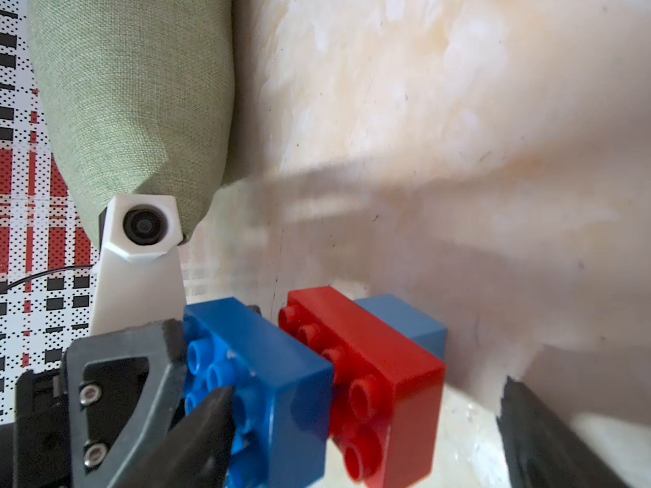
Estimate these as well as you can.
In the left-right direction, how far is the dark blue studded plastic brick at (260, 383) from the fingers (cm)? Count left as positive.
+2.5
